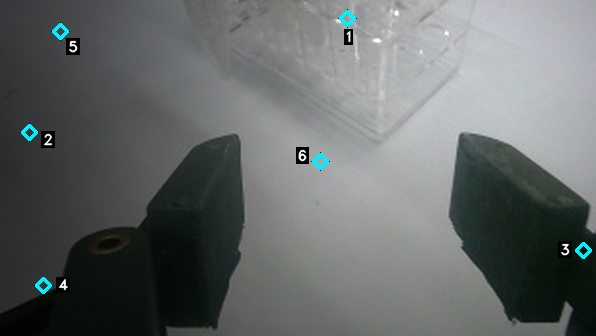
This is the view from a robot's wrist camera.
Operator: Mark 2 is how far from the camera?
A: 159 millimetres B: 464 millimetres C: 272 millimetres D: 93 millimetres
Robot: C
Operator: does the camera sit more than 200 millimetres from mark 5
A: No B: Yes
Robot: B
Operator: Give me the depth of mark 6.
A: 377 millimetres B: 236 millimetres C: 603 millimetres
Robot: B
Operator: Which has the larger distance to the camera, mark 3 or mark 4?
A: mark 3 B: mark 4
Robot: B
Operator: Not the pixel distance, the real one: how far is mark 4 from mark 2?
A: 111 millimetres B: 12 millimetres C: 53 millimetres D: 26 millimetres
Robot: A
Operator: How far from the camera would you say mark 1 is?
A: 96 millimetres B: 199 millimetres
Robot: B
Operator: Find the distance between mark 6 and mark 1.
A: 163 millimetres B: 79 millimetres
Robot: B
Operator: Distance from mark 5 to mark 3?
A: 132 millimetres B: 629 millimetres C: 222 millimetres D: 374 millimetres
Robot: D
